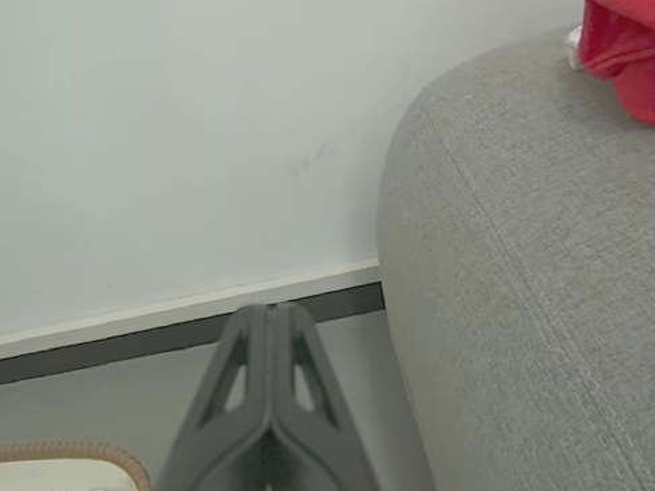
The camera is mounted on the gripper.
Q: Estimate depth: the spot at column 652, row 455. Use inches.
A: around 8.6 in
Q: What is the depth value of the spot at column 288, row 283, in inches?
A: around 28.9 in
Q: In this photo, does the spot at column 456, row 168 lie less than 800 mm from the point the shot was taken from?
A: yes
